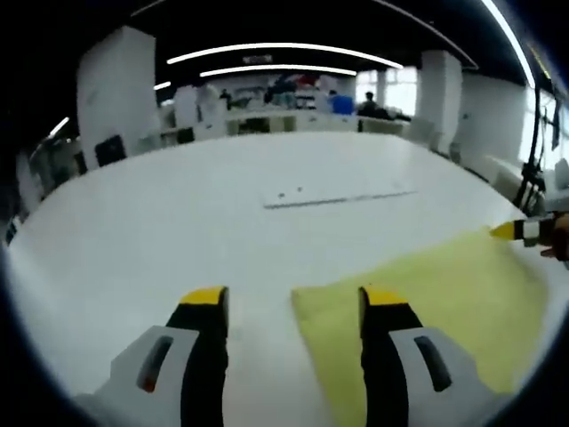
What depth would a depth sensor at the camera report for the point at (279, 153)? The point at (279, 153) sits about 20.2 inches away.
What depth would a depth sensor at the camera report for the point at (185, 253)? The point at (185, 253) sits about 7.6 inches away.
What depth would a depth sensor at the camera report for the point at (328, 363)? The point at (328, 363) sits about 3.9 inches away.
